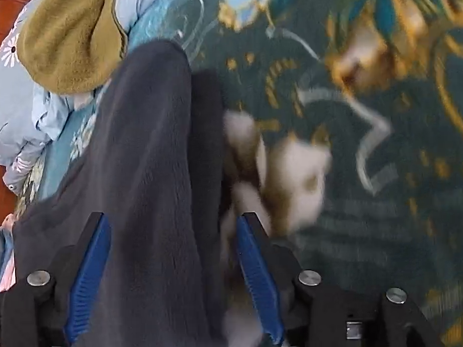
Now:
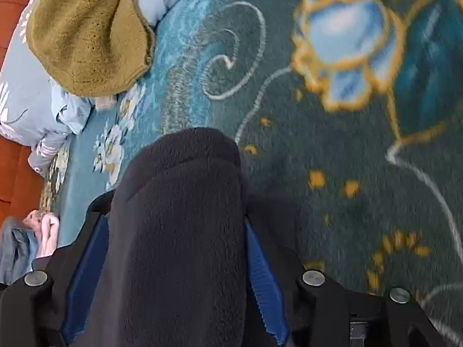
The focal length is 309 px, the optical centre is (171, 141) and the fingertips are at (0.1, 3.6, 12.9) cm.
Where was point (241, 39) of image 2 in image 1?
[189, 18]
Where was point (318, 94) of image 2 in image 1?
[231, 26]
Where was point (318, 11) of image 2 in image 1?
out of view
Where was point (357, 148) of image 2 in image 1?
[252, 40]
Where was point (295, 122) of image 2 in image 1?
[219, 46]
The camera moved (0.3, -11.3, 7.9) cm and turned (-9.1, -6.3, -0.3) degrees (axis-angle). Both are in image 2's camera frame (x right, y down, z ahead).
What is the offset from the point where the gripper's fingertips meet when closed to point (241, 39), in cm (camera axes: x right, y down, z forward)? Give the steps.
In image 1: (189, 18)
Lens distortion: too large to triangulate
Depth by eye ≈ 22.0 cm
Right of the camera ≈ 5.3 cm
Down from the camera ≈ -7.7 cm
From the fingertips = (right, down, depth) − fingertips = (5.3, -7.7, 22.0) − (0.1, 3.6, 12.9) = (5.2, -11.3, 9.1) cm
Between the fingers? no
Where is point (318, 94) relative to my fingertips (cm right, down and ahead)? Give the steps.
In image 1: (231, 26)
Lens distortion: too large to triangulate
Depth by eye ≈ 14.5 cm
Right of the camera ≈ 7.6 cm
Down from the camera ≈ -2.4 cm
From the fingertips = (right, down, depth) − fingertips = (7.6, -2.4, 14.5) − (0.1, 3.6, 12.9) = (7.5, -6.0, 1.6) cm
Between the fingers? no
